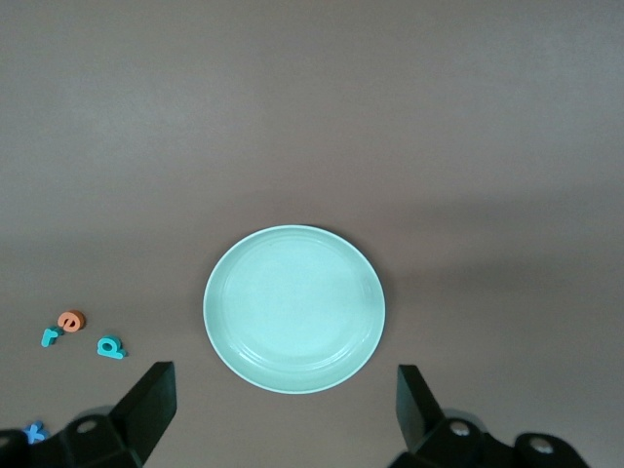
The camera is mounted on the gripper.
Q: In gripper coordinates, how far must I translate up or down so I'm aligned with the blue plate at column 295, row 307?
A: Down 5.4 cm
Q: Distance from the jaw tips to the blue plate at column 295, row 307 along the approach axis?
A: 26.5 cm
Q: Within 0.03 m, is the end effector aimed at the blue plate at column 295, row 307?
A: No
